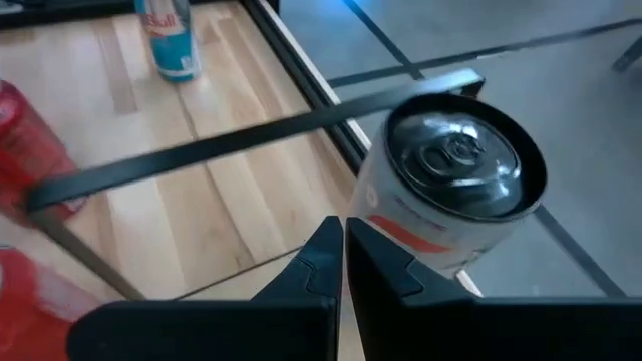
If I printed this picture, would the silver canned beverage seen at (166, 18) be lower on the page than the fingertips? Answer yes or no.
No.

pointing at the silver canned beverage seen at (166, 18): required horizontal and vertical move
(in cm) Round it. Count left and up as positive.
[+17, +9]

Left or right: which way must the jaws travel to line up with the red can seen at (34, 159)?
left

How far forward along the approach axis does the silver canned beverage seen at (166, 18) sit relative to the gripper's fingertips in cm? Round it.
27

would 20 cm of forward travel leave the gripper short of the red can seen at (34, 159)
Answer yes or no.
No.

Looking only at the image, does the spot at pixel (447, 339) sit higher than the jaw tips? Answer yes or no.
No.

